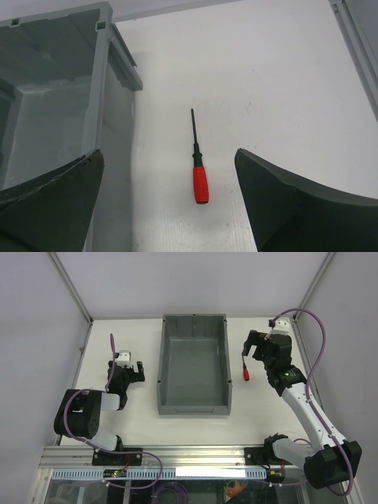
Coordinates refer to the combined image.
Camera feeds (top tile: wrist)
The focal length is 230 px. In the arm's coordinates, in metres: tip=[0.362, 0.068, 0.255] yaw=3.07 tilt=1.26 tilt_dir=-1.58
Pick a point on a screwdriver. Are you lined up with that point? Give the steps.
Screwdriver: pixel (200, 183)
Going straight down, the gripper lands at: (195, 188)
Gap right in the picture ≈ 0.008 m
Gap up in the picture ≈ 0.008 m
Picture right, in the arm's axes = (cos(yaw), sin(yaw)) = (cos(3.07), sin(3.07)) = (-0.997, 0.072)
Picture up, in the arm's axes = (-sin(yaw), cos(yaw)) = (-0.072, -0.997)
Move = gap right × picture right + gap up × picture up = 0.008 × (-0.997, 0.072) + 0.008 × (-0.072, -0.997) = (-0.009, -0.007) m
Goal = tip + move = (0.362, 0.068) + (-0.009, -0.007) = (0.353, 0.061) m
Length of the move = √((-0.009)² + (-0.007)²) = 0.011 m
Lined up (within 0.02 m)? 0.011 < 0.02, so yes
